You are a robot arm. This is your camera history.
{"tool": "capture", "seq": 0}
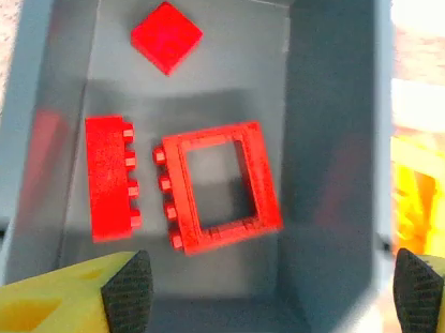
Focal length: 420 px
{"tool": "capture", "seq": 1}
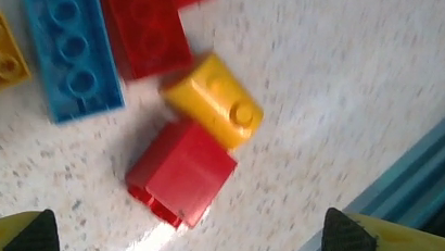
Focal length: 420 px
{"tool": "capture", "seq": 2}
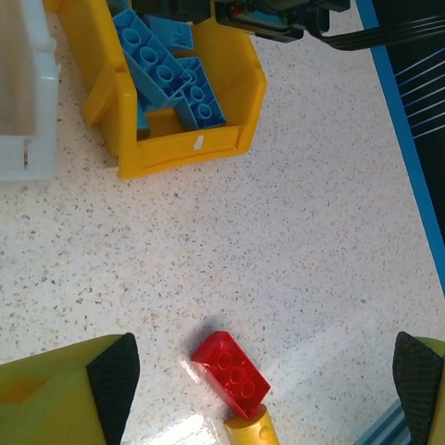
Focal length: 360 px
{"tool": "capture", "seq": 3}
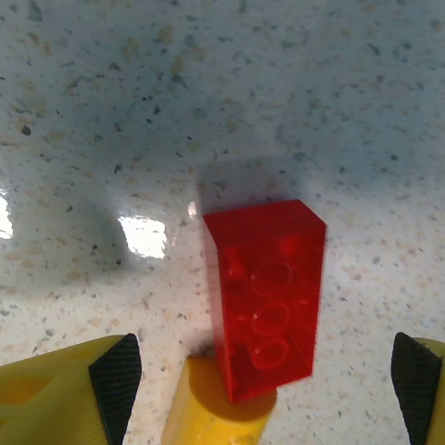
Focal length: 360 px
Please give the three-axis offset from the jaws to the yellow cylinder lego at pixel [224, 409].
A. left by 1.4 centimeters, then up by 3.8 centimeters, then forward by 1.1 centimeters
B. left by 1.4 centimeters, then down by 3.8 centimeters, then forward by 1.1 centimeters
B.

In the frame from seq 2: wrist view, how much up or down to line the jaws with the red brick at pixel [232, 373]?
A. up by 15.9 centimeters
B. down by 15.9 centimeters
B.

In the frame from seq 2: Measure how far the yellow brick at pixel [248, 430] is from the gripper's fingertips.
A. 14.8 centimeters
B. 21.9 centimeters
B.

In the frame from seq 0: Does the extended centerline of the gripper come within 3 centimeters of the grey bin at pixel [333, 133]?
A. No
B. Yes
A.

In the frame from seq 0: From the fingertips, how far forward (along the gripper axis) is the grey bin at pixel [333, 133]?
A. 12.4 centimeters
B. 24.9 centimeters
A.

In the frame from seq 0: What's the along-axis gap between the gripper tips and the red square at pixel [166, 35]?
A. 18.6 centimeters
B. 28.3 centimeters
A.

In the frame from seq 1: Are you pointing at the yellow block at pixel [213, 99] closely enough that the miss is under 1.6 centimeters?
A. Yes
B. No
B.

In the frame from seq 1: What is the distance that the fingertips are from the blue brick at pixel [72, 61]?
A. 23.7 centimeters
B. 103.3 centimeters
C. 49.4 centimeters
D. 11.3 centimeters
D.

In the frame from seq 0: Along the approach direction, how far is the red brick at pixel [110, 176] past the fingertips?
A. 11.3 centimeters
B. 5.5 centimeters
A.

